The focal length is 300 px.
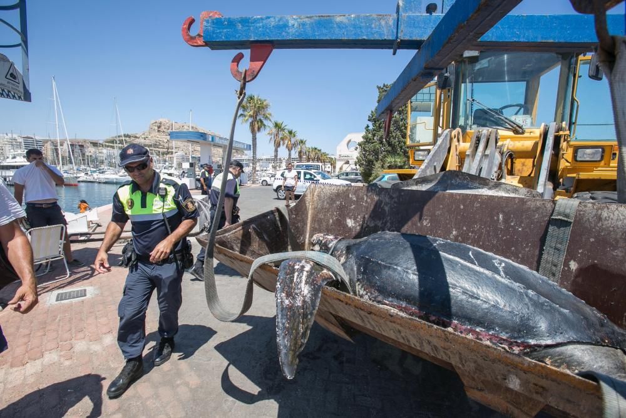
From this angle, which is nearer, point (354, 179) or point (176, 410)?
point (176, 410)

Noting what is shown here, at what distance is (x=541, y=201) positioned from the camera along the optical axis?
2.15 m

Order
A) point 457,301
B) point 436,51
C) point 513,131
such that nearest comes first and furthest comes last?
1. point 457,301
2. point 436,51
3. point 513,131

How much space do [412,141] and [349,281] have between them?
16.7 feet

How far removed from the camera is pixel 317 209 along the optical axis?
3.26 m

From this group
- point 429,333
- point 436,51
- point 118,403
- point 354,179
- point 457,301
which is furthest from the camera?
point 354,179

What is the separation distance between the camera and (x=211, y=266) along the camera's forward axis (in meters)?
2.05

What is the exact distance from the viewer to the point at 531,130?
4.02 metres

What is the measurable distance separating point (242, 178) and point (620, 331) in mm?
35424

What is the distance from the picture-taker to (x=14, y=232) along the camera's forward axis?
193cm

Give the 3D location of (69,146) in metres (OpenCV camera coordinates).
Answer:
(-34.82, -8.94, 42.47)

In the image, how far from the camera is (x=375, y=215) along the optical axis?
293 cm

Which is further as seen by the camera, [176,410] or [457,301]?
[176,410]

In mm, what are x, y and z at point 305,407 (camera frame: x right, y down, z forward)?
(-53, 1456, 2189)

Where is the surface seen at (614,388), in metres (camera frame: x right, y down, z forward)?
(0.91, 0.54, 0.90)

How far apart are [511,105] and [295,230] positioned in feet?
11.8

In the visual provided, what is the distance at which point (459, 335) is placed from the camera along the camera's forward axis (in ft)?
3.61

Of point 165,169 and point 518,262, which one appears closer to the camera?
point 518,262

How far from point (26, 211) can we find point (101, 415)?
172 inches

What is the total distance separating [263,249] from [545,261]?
2281mm

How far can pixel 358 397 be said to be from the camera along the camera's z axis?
7.52 feet

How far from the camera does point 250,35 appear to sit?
2301 millimetres

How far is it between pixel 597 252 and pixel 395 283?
1447 millimetres
